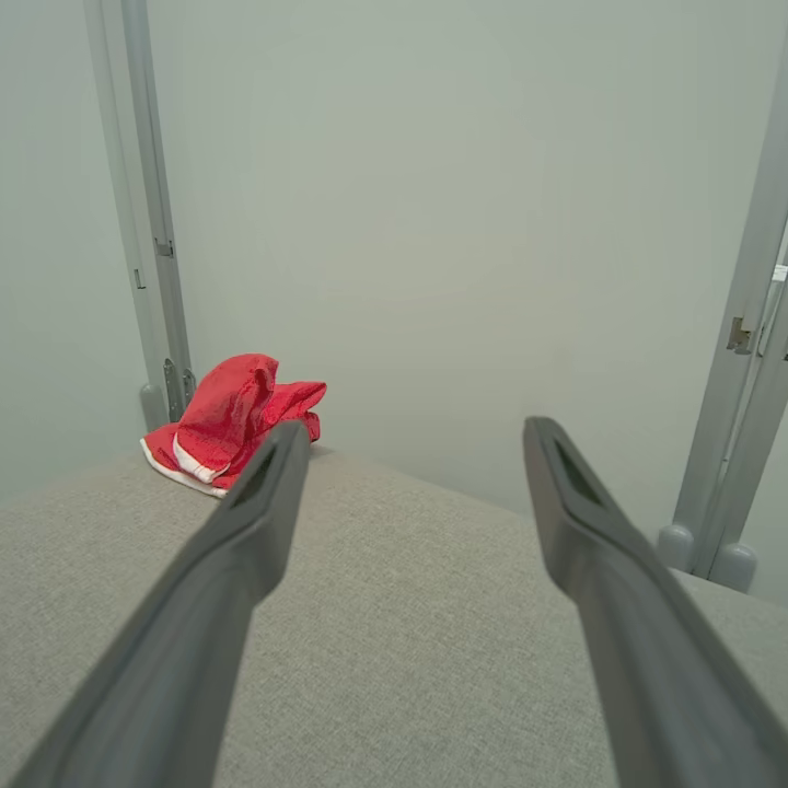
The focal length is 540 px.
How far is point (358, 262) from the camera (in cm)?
81.8
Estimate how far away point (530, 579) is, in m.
0.375
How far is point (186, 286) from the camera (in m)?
1.076
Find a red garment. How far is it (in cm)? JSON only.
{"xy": [204, 447], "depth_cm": 47.9}
